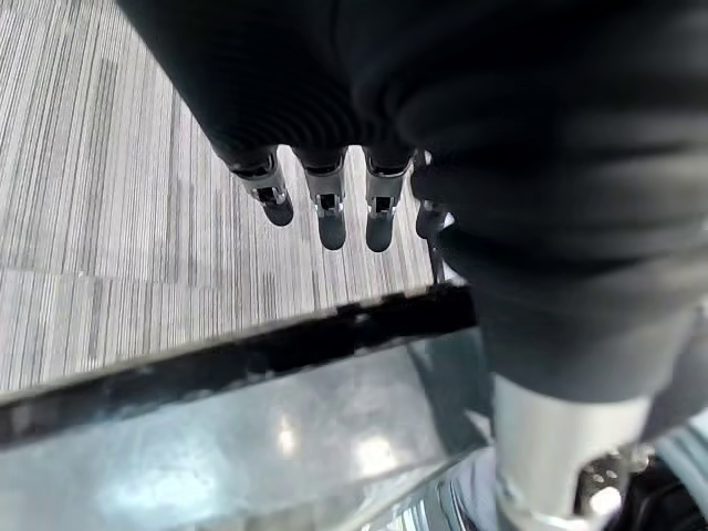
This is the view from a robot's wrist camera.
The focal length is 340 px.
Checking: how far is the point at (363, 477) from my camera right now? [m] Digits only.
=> 0.108
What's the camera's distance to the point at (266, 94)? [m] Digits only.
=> 0.072
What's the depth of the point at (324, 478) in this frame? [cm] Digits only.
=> 10.6
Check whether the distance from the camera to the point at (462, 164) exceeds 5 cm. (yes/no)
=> Yes
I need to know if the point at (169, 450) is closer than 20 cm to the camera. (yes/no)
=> Yes
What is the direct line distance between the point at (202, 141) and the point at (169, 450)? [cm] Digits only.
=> 74.8
